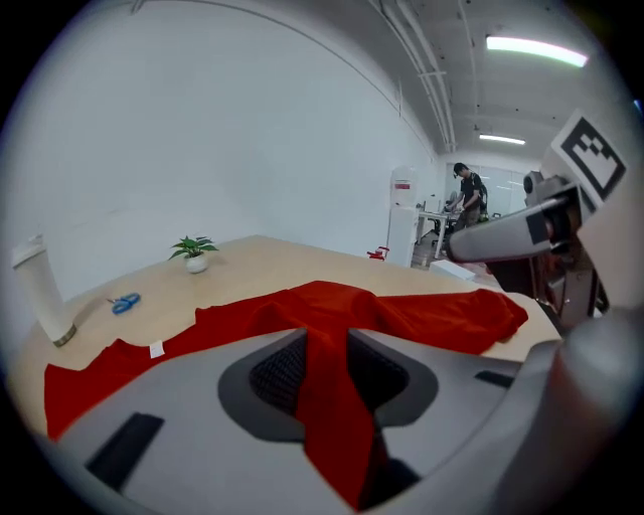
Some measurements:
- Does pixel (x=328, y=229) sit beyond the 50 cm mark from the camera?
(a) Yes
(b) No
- a
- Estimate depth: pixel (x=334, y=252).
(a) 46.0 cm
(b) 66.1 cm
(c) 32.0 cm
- a
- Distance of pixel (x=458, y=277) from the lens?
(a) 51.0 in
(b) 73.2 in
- a
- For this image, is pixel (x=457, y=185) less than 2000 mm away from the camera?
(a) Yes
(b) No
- b
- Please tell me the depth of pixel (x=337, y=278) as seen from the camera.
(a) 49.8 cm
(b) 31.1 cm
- b
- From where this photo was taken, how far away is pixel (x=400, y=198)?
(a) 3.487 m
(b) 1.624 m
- b
